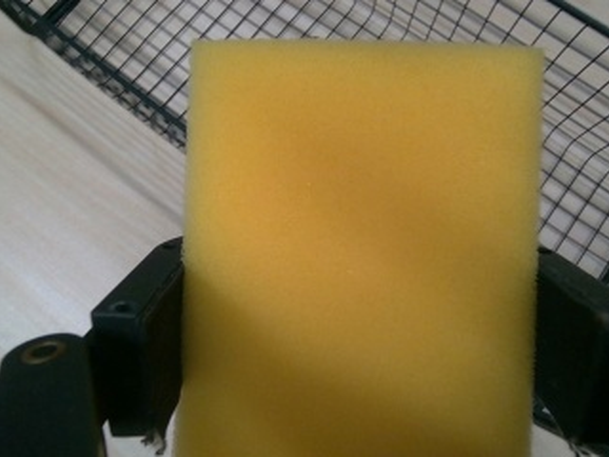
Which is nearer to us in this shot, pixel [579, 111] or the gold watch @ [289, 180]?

not in frame

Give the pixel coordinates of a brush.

not in frame

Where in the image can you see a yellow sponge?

[362, 248]

